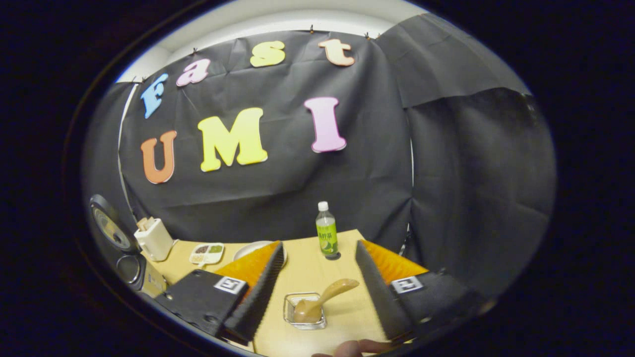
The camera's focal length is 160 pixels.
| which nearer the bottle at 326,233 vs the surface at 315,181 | the bottle at 326,233 |
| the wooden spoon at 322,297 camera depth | 197 millimetres |
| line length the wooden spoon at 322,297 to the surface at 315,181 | 576 millimetres |
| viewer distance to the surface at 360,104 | 697 millimetres |
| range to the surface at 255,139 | 665 millimetres |
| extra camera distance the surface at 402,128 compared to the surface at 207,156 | 95 millimetres |
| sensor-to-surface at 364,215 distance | 774 millimetres |
